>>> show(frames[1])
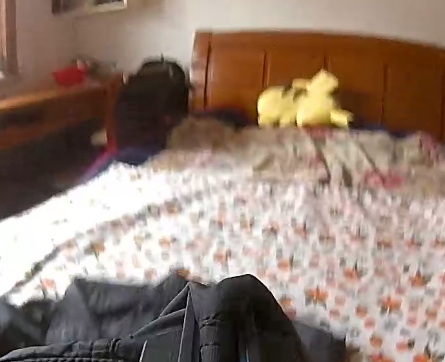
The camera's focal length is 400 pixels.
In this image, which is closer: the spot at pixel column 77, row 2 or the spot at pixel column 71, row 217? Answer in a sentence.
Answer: The spot at pixel column 71, row 217 is nearer.
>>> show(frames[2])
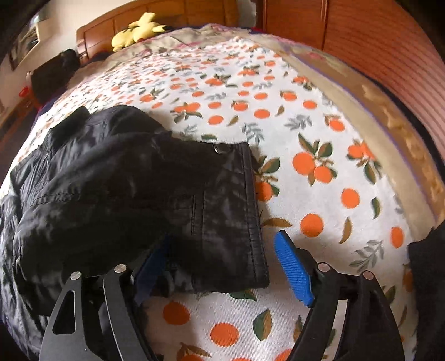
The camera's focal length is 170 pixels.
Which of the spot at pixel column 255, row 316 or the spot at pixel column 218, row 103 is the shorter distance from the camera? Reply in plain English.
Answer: The spot at pixel column 255, row 316, by the look of it.
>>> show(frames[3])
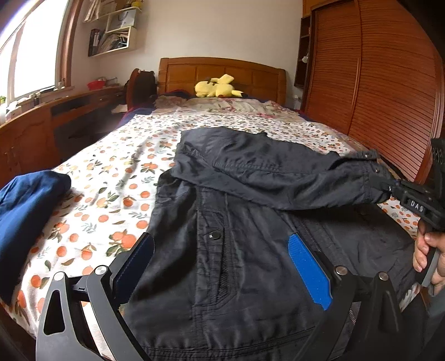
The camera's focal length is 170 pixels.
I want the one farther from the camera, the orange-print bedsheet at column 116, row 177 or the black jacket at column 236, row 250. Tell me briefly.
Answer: Probably the orange-print bedsheet.
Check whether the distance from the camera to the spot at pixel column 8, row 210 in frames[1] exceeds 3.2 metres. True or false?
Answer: False
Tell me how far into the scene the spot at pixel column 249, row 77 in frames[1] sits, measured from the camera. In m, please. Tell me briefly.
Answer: Maybe 2.07 metres.
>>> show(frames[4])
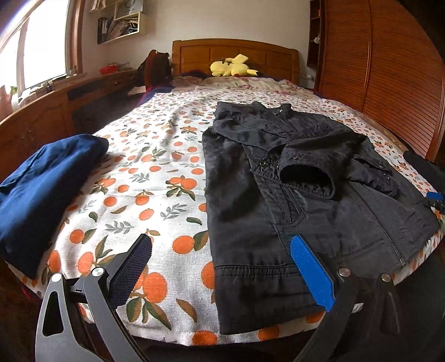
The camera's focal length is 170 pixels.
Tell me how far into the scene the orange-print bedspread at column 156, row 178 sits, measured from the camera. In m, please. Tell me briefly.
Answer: Estimated at 0.26 metres.
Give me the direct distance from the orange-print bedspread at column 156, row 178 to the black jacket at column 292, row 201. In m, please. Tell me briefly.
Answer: About 0.21 metres, straight-line.
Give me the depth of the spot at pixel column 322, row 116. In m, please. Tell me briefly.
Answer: Approximately 0.57 metres.
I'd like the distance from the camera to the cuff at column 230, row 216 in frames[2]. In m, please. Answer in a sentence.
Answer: The camera is 0.13 metres from the cuff at column 230, row 216 in frames[2].
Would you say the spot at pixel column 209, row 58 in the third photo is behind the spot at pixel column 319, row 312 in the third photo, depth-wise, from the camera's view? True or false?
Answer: True
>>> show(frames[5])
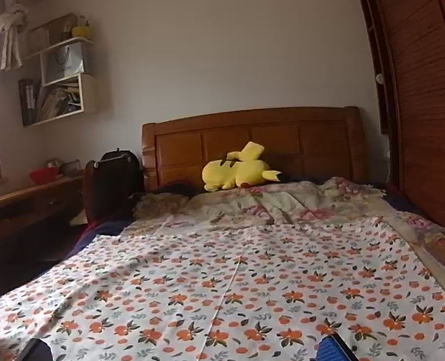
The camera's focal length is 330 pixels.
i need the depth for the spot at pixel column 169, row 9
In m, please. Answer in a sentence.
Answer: Its depth is about 2.19 metres.
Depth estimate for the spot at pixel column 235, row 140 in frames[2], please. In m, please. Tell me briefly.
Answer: Somewhere near 0.19 metres.
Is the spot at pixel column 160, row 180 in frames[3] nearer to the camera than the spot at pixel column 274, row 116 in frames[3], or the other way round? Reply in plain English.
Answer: Should be the spot at pixel column 160, row 180 in frames[3].
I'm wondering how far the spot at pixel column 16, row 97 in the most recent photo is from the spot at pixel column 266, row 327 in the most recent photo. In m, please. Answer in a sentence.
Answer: It's about 2.42 metres.
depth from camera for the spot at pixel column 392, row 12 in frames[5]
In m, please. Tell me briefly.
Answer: 1.40 metres, roughly.
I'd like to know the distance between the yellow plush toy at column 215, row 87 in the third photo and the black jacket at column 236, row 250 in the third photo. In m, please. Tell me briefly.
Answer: roughly 1.69 metres
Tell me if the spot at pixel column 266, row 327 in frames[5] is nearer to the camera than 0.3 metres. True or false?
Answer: False
